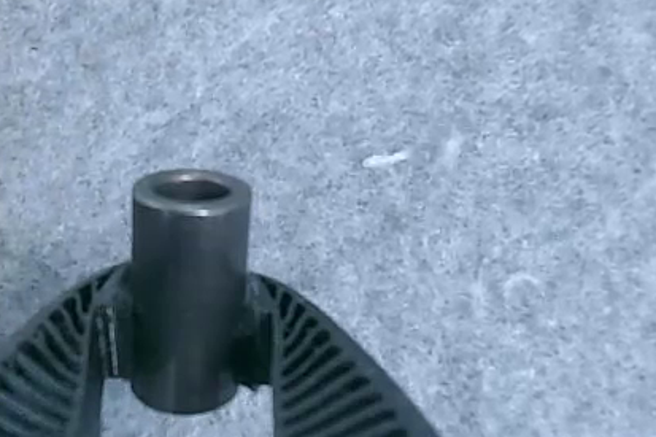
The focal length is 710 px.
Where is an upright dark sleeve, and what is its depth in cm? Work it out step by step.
Location: (189, 248)
Edge pixels: (184, 414), (193, 169)
Apparent span = √((193 − 184)² + (414 − 169)²) = 245 px
True span ≈ 4.1 cm
Distance from the camera = focal length × true span ÷ apparent span = 710 × 4.1 ÷ 245 = 11.9 cm
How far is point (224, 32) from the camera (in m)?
0.233
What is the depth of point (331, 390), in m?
0.097
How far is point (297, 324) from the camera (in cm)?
11.3
